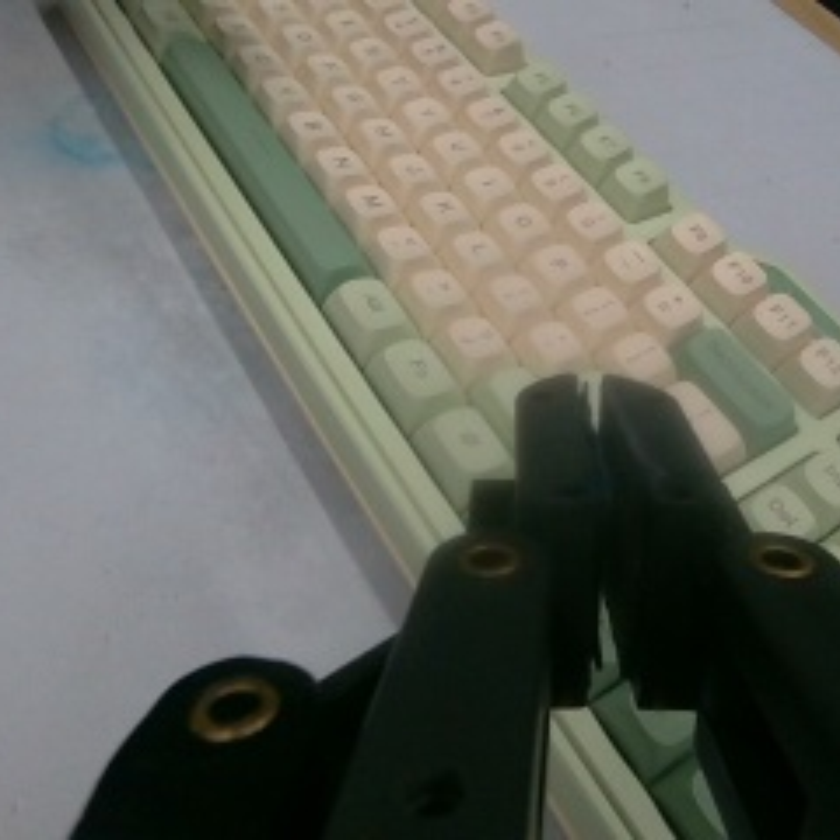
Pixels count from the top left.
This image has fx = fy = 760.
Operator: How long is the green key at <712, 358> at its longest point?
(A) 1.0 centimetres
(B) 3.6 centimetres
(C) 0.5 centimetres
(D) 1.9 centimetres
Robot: B
